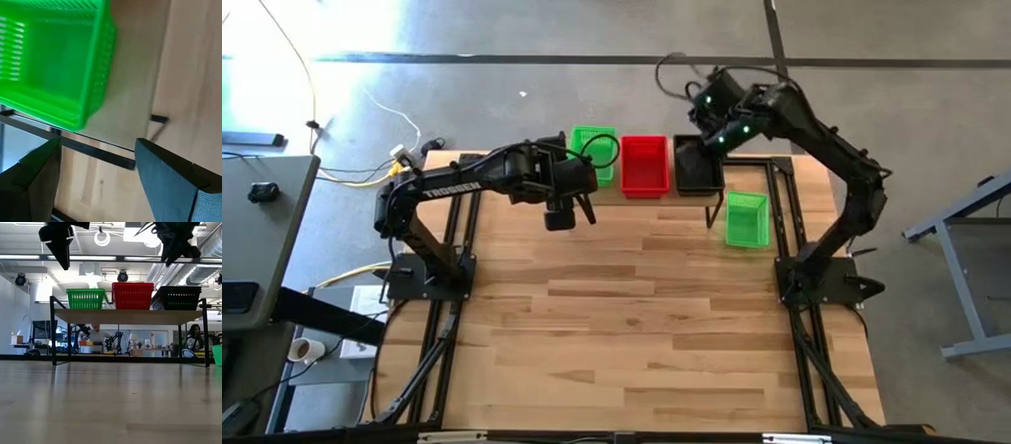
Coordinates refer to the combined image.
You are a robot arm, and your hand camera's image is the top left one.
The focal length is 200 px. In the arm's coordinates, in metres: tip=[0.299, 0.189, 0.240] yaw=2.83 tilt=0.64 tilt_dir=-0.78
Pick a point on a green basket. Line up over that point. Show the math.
Green basket: at (45, 59)
Going straight down, the gripper lands at: (178, 114)
Offset right in the picture ≈ -0.130 m
Offset up in the picture ≈ 0.075 m
Picture right, in the arm's axes = (cos(yaw), sin(yaw)) = (cos(2.83), sin(2.83)) = (-0.952, 0.307)
Picture up, in the arm's axes = (-sin(yaw), cos(yaw)) = (-0.307, -0.952)
Move = offset right × picture right + offset up × picture up = -0.130 × (-0.952, 0.307) + 0.075 × (-0.307, -0.952) = (0.101, -0.111) m
New position = tip + move = (0.299, 0.189) + (0.101, -0.111) = (0.400, 0.078) m
Distance to move = √(0.101² + (-0.111)²) = 0.150 m
Lined up to begin with (within 0.02 m)? 0.150 ≥ 0.02, so no
